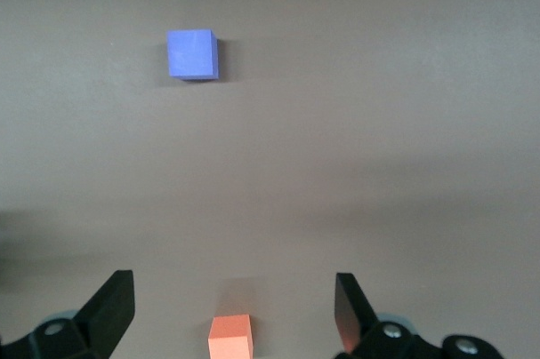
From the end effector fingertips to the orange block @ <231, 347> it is 431 millimeters.
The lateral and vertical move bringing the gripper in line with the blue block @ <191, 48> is 78 millimeters to the left and 166 millimeters up.
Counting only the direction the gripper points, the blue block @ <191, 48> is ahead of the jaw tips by 319 millimeters.
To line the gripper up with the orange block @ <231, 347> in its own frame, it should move 30 millimeters to the left and 277 millimeters down.
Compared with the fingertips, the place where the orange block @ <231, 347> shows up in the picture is lower.
